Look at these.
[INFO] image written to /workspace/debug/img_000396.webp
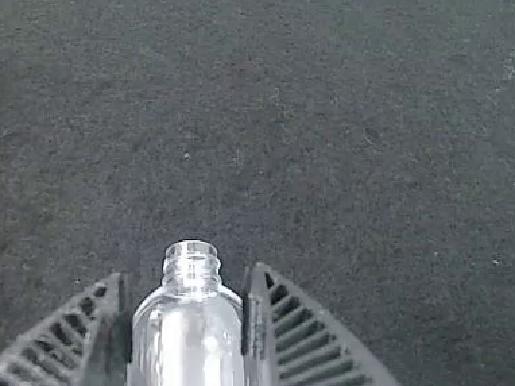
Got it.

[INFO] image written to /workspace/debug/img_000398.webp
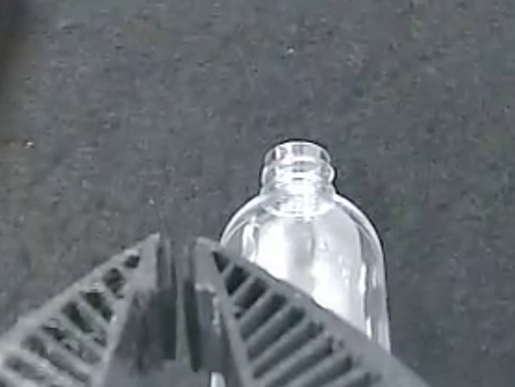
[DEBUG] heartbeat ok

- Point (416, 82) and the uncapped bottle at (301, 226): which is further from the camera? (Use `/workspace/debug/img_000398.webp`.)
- point (416, 82)
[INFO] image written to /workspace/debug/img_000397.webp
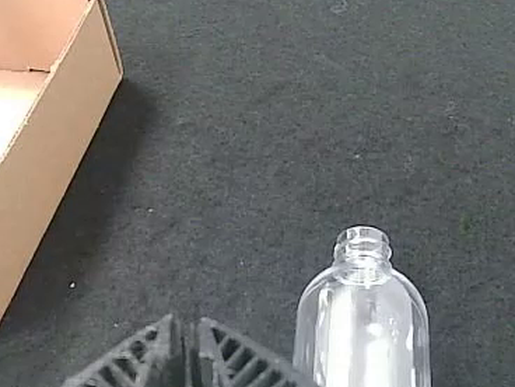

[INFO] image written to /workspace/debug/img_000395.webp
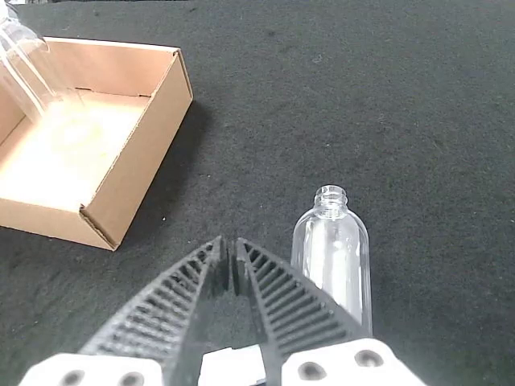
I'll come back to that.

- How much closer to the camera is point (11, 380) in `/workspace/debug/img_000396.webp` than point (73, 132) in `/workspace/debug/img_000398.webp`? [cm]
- 18.0 centimeters
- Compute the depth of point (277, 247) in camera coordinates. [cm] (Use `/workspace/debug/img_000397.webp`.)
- about 25.6 centimeters
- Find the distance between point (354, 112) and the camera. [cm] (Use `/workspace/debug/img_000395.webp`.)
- about 29.0 centimeters
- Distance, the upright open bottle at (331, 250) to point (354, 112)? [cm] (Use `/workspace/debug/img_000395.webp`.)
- about 14.3 centimeters
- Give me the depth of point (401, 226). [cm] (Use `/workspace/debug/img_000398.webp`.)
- about 24.5 centimeters
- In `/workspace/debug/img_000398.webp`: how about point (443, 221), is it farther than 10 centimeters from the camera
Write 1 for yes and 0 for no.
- 1
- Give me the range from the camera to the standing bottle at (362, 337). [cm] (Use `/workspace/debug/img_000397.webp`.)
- about 18.5 centimeters
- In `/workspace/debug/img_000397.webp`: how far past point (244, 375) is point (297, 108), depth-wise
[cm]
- about 18.8 centimeters
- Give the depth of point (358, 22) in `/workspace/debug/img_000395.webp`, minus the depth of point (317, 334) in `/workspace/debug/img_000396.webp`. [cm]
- 24.1 centimeters
